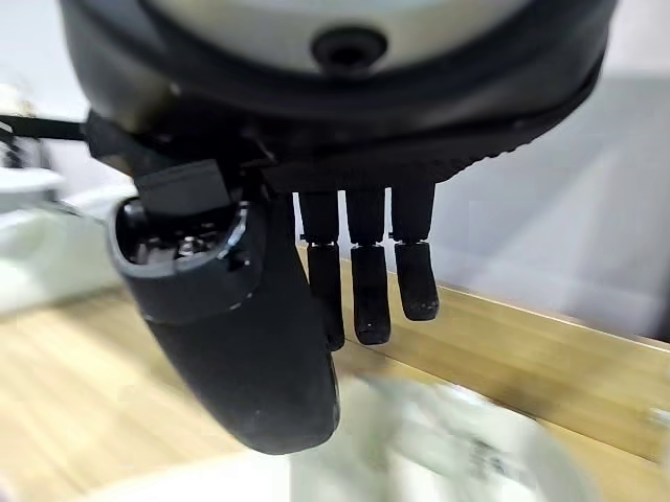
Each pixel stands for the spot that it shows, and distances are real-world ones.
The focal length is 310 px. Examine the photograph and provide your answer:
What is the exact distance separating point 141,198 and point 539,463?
17.1 centimetres

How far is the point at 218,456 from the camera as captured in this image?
0.17 metres

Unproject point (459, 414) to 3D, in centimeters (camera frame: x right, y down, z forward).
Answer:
(6.0, 7.5, 15.4)

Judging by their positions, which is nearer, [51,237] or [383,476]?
[383,476]

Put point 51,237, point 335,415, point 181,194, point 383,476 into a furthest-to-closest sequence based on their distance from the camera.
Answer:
1. point 51,237
2. point 383,476
3. point 335,415
4. point 181,194

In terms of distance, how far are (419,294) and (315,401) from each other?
8.5 cm

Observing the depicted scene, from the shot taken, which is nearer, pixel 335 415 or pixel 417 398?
pixel 335 415

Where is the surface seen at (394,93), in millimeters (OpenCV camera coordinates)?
(9, -25, 47)

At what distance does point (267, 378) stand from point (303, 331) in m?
0.01

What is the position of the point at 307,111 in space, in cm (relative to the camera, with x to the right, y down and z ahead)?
(-0.4, -2.3, 4.8)

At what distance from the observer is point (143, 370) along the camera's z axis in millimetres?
233

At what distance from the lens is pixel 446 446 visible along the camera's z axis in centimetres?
14.5

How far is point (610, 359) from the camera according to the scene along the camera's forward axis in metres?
0.16

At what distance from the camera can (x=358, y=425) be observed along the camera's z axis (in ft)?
0.53

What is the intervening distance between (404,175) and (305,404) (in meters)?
0.06

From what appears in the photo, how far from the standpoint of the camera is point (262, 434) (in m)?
0.07

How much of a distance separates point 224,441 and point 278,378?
142mm

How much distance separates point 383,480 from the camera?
143 millimetres

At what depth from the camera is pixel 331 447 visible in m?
0.15

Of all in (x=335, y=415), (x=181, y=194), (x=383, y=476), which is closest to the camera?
(x=181, y=194)

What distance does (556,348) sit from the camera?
0.566 ft

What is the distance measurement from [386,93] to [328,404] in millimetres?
69
